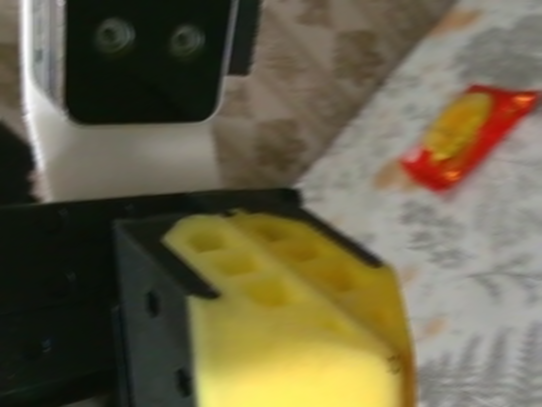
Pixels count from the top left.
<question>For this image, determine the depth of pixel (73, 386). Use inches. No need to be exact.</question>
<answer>6</answer>
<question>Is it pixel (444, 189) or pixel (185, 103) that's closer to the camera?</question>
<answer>pixel (185, 103)</answer>
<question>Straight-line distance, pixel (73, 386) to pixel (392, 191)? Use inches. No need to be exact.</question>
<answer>16</answer>
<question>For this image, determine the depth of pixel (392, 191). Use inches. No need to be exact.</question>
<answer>20</answer>
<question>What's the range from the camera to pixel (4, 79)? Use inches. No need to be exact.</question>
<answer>25</answer>
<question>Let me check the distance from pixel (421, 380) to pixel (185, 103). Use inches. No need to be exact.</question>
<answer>10</answer>
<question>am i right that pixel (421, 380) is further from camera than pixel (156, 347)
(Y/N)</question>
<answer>Y.</answer>
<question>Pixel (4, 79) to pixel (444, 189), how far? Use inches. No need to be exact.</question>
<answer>18</answer>
